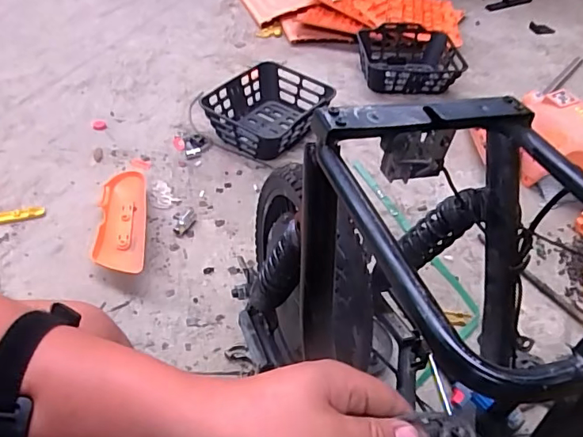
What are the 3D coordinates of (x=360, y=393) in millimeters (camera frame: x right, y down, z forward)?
(39, 101, 288)

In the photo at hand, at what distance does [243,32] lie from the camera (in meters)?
1.782

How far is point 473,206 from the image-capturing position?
0.523 meters

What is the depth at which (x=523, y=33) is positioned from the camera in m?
1.990

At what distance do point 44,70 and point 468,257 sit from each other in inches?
51.84

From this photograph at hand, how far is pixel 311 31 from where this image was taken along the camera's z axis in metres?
1.758

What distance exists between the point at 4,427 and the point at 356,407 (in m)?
0.194

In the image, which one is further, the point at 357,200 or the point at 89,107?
the point at 89,107

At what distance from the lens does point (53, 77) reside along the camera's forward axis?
1.487m

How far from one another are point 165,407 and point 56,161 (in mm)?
1114

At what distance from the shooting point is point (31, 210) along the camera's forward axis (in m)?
1.102

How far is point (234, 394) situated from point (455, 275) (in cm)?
91.9

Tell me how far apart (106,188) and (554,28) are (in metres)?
1.825

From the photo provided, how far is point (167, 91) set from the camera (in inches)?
58.51

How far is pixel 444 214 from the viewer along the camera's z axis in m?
0.566

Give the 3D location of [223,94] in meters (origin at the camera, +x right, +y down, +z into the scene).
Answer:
(-0.186, -0.339, 1.365)

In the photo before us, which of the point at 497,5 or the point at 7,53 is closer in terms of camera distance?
the point at 7,53

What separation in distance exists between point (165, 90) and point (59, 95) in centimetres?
30.1

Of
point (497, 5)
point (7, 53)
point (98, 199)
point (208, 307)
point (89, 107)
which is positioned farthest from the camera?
point (497, 5)

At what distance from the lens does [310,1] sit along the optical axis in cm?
189.5

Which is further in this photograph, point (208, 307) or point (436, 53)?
point (436, 53)

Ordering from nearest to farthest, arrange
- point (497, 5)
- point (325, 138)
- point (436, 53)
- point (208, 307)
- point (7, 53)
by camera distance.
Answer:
point (325, 138)
point (208, 307)
point (7, 53)
point (436, 53)
point (497, 5)

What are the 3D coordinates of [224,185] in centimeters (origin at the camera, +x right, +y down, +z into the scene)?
(-16.2, -8.0, 120.8)
